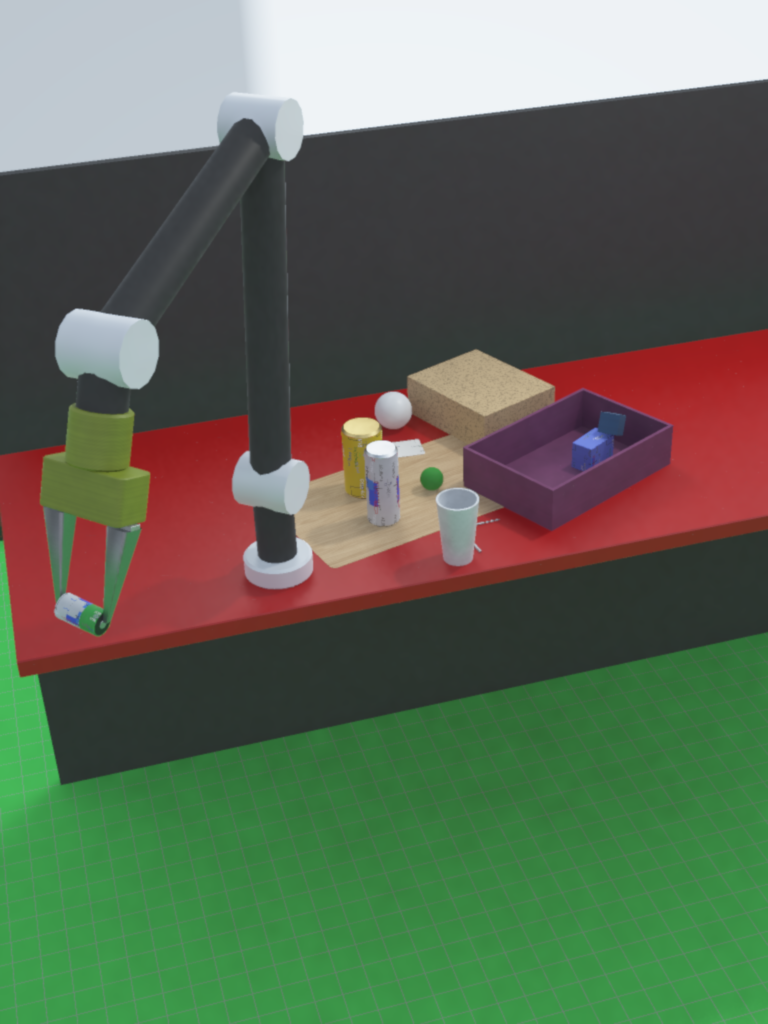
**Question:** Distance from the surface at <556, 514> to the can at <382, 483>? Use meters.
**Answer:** 0.28 metres

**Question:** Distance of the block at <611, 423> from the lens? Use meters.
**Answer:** 2.39 metres

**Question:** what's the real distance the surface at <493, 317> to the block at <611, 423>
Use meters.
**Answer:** 0.53 metres

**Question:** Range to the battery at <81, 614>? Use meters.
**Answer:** 1.69 metres

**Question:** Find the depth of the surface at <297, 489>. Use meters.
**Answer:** 2.09 metres

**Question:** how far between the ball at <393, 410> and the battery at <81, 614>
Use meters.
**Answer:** 0.96 metres

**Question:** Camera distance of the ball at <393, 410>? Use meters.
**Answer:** 2.52 metres

